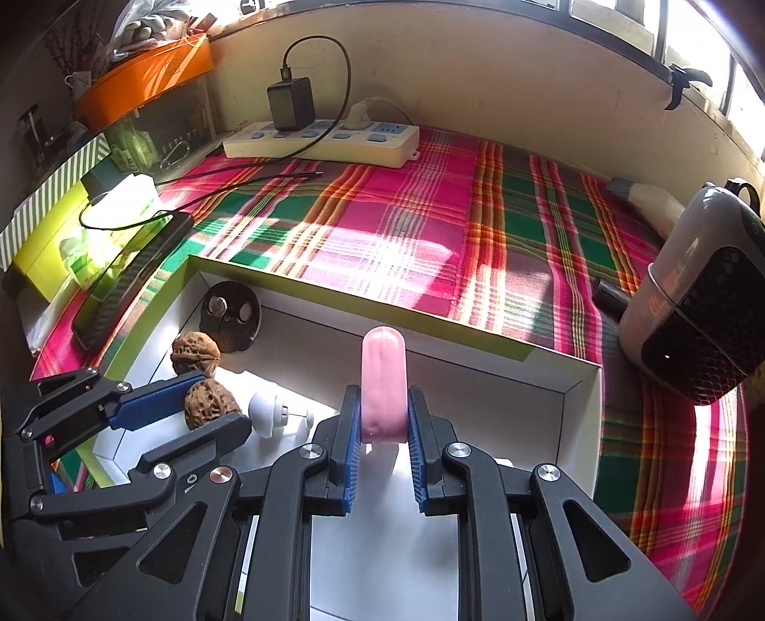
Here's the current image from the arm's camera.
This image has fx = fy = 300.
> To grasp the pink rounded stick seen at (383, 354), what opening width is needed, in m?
0.017
